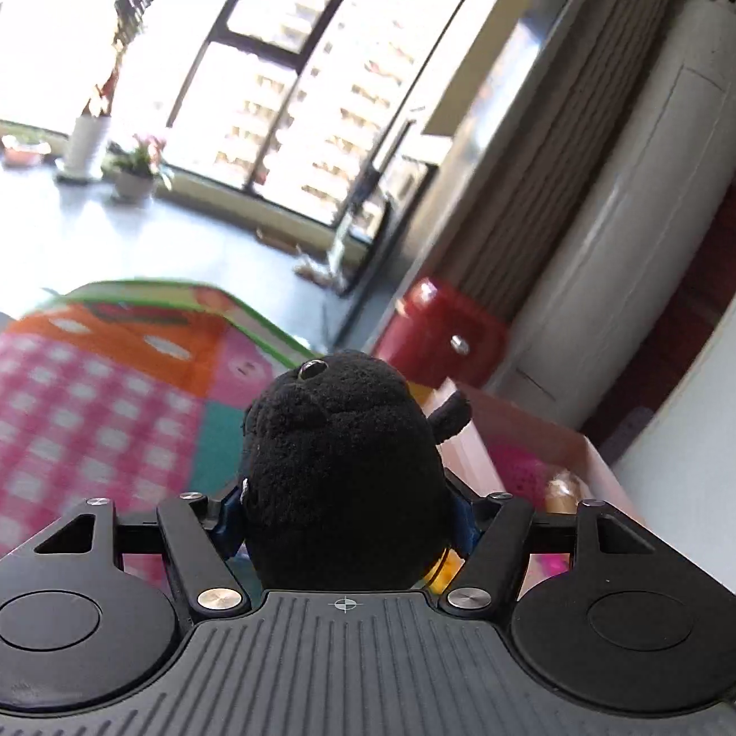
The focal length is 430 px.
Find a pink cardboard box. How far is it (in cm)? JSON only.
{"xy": [524, 436], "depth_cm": 37.9}
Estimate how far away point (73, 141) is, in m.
1.90
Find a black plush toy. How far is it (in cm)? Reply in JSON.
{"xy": [337, 470], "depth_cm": 10.2}
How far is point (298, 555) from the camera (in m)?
0.10
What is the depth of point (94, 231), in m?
1.69
